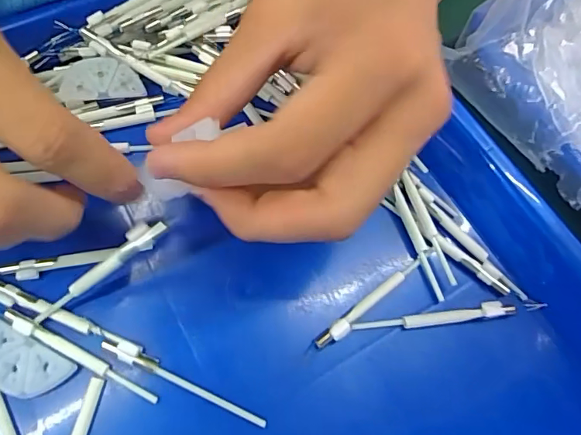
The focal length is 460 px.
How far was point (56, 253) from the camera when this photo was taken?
191 mm

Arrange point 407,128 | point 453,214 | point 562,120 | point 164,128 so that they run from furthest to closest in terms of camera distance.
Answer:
point 453,214
point 562,120
point 164,128
point 407,128

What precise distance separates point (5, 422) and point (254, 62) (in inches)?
6.37

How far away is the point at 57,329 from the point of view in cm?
18.3

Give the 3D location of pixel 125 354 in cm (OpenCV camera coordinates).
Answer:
(-6.5, 5.3, 18.0)

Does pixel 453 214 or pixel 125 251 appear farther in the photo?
pixel 453 214

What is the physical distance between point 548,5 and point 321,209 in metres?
0.156

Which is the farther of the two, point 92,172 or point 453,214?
point 453,214

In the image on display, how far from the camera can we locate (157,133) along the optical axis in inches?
6.56

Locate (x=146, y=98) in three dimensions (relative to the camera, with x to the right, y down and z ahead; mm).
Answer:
(-71, -59, 218)

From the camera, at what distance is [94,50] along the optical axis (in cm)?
21.2

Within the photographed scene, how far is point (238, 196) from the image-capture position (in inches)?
5.93

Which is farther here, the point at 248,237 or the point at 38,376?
the point at 38,376

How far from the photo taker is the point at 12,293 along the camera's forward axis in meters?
0.184

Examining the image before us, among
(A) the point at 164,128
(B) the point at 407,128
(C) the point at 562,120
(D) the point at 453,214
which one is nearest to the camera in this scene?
(B) the point at 407,128

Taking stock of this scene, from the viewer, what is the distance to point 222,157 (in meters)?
0.138

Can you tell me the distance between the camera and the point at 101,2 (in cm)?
21.6

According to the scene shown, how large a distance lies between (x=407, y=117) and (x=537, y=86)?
9.9 centimetres

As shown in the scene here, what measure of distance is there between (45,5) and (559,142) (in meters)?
0.239

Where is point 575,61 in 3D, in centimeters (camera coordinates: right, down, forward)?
(12.5, -6.9, 20.4)

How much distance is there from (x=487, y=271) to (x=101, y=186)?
0.540 feet

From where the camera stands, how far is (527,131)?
0.206m

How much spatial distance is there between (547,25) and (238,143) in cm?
16.3
